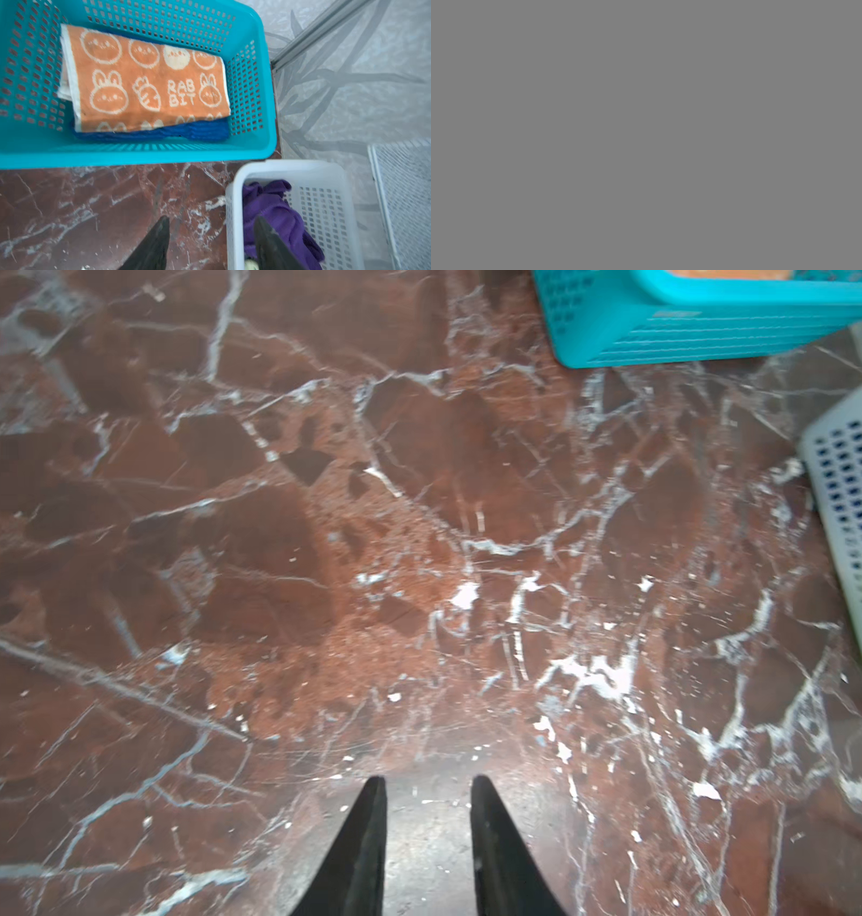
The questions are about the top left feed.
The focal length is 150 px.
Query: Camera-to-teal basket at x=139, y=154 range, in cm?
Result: 17.6 cm, roughly.
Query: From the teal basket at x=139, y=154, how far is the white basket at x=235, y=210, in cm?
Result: About 14.1 cm, straight-line.
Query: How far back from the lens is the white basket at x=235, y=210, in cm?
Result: Roughly 20.6 cm from the viewpoint.
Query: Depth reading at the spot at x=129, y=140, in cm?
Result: Looks like 25.8 cm.
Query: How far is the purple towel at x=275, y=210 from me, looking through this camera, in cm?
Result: I'd estimate 25.1 cm.
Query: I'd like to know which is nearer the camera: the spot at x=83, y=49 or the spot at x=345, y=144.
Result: The spot at x=83, y=49 is closest.
